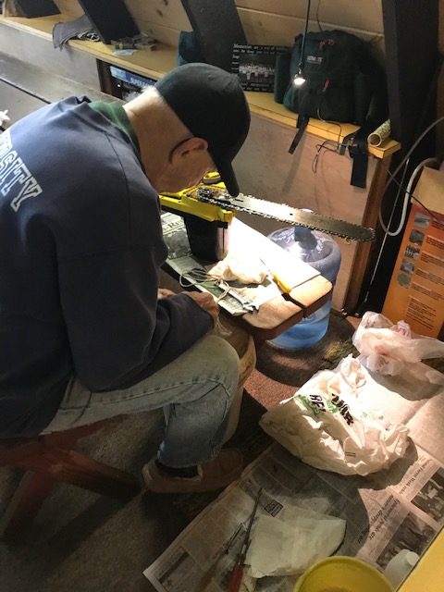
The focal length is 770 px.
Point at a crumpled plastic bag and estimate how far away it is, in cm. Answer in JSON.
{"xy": [339, 422], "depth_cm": 204.1}
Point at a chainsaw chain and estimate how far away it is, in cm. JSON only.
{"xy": [287, 215], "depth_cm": 203.4}
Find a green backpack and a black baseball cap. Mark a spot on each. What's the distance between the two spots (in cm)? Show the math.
Green backpack: at (333, 84), depth: about 220.4 cm
Black baseball cap: at (210, 111), depth: about 160.9 cm
Difference across the image: about 40.9 cm
Depth difference = 220.4 - 160.9 = 59.5 cm
Distance = sqrt(difference across the image^2 + depth difference^2) = sqrt(40.9^2 + 59.5^2) = 72.2 cm
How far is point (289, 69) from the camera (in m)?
2.325
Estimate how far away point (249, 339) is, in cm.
187.0
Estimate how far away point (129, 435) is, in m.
2.134
